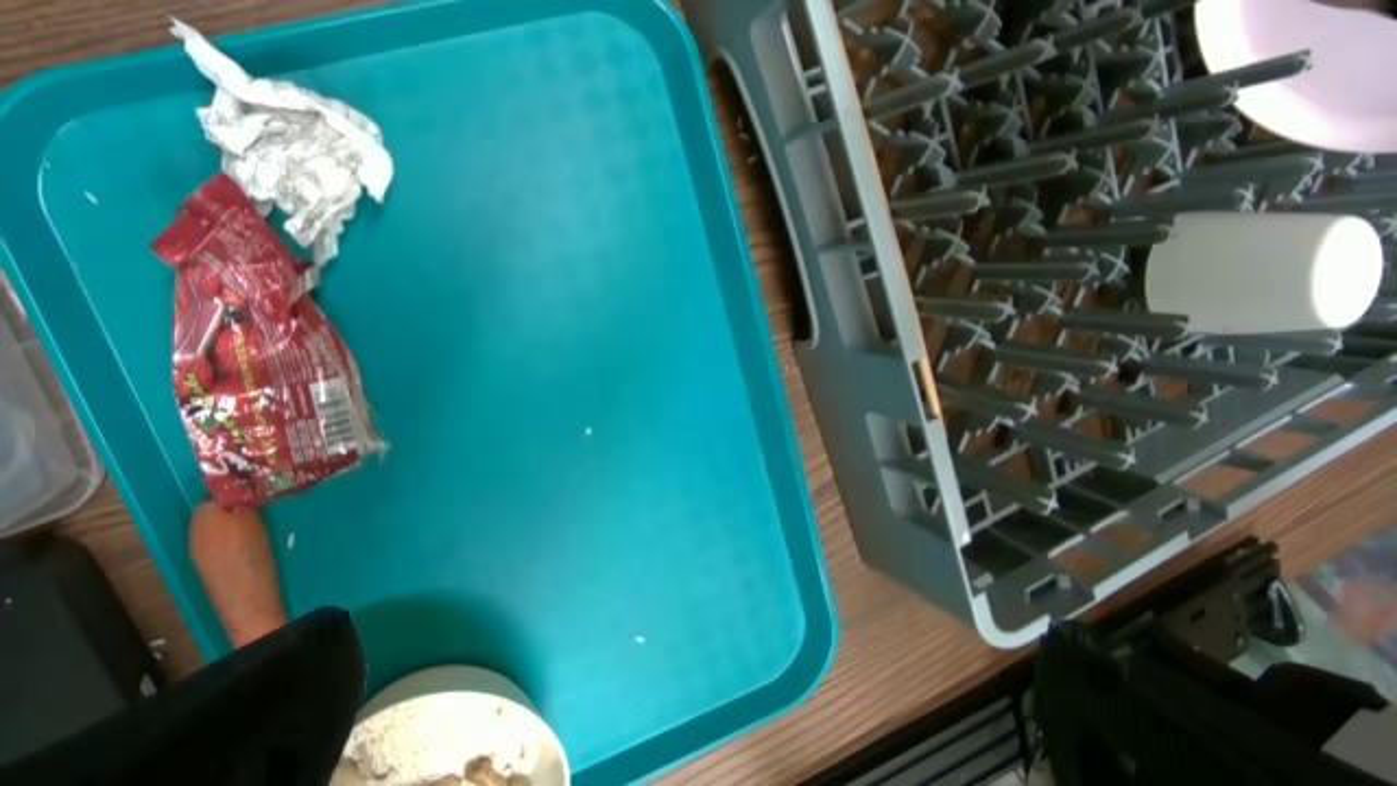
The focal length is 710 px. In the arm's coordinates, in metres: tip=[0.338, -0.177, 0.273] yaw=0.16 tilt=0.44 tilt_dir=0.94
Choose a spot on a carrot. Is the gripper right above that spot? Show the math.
Carrot: pixel (230, 546)
Where the gripper would land: (523, 380)
Error right in the picture ≈ -0.127 m
Error up in the picture ≈ -0.067 m
Picture right, in the arm's axes = (cos(yaw), sin(yaw)) = (cos(0.16), sin(0.16)) = (0.987, 0.159)
Picture up, in the arm's axes = (-sin(yaw), cos(yaw)) = (-0.159, 0.987)
Move = error right × picture right + error up × picture up = -0.127 × (0.987, 0.159) + (-0.067) × (-0.159, 0.987) = (-0.115, -0.086) m
New position = tip + move = (0.338, -0.177) + (-0.115, -0.086) = (0.223, -0.263) m
Length of the move = √((-0.115)² + (-0.086)²) = 0.144 m
Lined up (within 0.02 m)? 0.144 ≥ 0.02, so no
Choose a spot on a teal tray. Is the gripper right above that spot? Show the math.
Teal tray: pixel (570, 544)
Where the gripper would land: (523, 380)
Error right in the picture ≈ 0.023 m
Error up in the picture ≈ -0.090 m
Picture right, in the arm's axes = (cos(yaw), sin(yaw)) = (cos(0.16), sin(0.16)) = (0.987, 0.159)
Picture up, in the arm's axes = (-sin(yaw), cos(yaw)) = (-0.159, 0.987)
Move = error right × picture right + error up × picture up = 0.023 × (0.987, 0.159) + (-0.090) × (-0.159, 0.987) = (0.037, -0.085) m
New position = tip + move = (0.338, -0.177) + (0.037, -0.085) = (0.375, -0.262) m
Length of the move = √(0.037² + (-0.085)²) = 0.093 m
Lined up (within 0.02 m)? 0.093 ≥ 0.02, so no
